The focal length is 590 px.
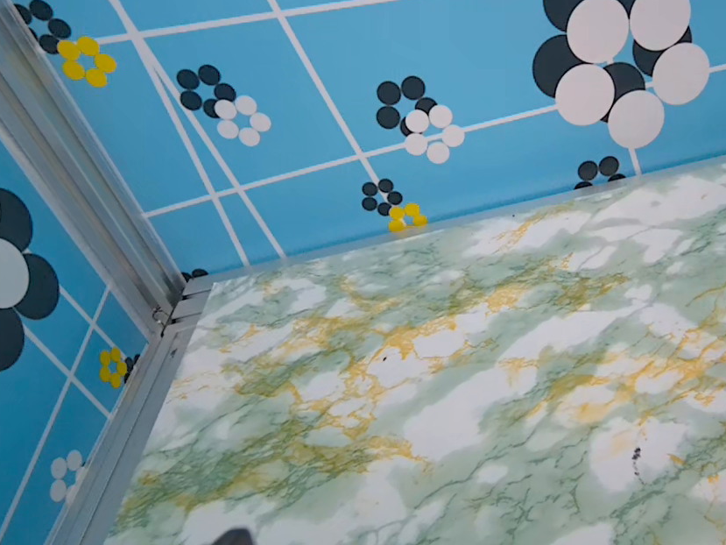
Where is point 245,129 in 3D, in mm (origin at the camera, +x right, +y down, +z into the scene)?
(-95, -121, 564)

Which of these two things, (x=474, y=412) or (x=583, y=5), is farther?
(x=583, y=5)

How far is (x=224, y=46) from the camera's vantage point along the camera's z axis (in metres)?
0.522

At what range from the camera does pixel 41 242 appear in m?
0.553

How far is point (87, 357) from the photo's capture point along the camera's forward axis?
0.577m

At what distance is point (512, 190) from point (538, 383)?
0.780ft

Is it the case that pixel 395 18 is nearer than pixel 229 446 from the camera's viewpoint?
No

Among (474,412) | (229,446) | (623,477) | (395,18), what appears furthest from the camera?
(395,18)

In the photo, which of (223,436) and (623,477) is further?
(223,436)

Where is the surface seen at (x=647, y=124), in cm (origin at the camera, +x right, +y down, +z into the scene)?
(27.1, -13.3, 51.0)

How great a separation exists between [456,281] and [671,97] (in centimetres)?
26.2

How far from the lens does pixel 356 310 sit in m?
0.508

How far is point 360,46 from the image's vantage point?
50.6cm

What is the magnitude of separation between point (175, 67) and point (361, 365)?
27.9 cm

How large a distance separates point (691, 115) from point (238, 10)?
0.409 m

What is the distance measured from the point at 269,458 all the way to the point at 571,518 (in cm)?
20.7

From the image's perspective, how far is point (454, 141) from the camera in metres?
0.545

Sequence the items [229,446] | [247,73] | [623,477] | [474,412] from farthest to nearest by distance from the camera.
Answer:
[247,73], [229,446], [474,412], [623,477]

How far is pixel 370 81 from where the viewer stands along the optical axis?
52.3 centimetres

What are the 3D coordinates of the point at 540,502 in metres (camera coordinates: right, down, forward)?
(0.102, 0.121, 0.327)

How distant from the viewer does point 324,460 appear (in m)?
0.412

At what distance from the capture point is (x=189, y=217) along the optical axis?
624 mm

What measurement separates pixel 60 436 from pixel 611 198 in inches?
18.54
